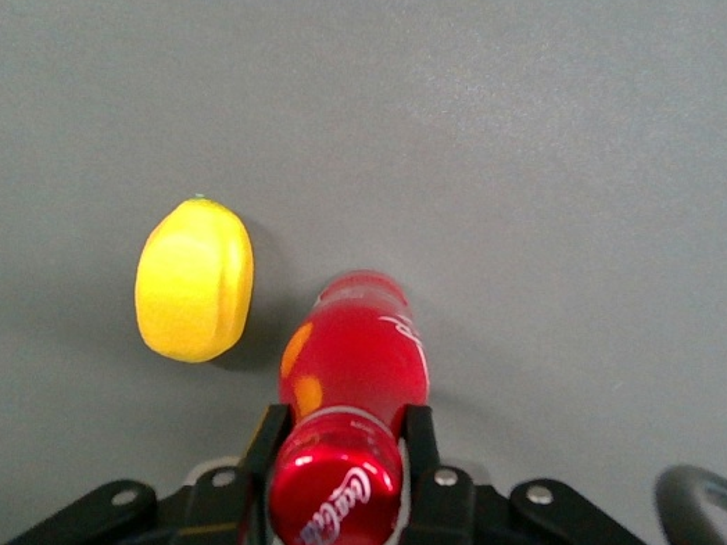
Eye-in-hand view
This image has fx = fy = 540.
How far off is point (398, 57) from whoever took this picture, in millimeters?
267 mm
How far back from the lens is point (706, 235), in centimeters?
28.0 cm
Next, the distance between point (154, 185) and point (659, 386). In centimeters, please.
29.3 cm
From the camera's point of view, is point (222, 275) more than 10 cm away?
Yes
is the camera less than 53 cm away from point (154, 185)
Yes
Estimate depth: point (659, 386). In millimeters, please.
293 mm
